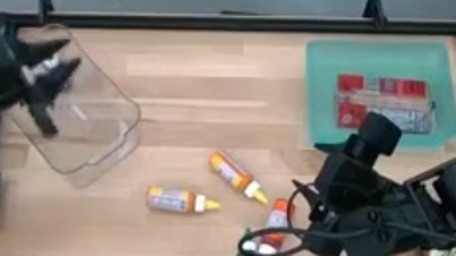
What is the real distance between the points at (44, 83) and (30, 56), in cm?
6.9
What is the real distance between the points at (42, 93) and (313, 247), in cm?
40.4
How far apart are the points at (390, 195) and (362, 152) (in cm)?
7.1
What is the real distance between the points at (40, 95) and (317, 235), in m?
0.403
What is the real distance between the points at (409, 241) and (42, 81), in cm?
50.3
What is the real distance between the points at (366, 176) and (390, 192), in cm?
3.3
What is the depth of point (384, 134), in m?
0.756
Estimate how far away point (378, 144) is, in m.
0.755
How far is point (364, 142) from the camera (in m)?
0.757
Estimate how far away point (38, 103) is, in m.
0.815
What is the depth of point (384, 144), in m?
0.763
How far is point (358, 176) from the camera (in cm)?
71.2
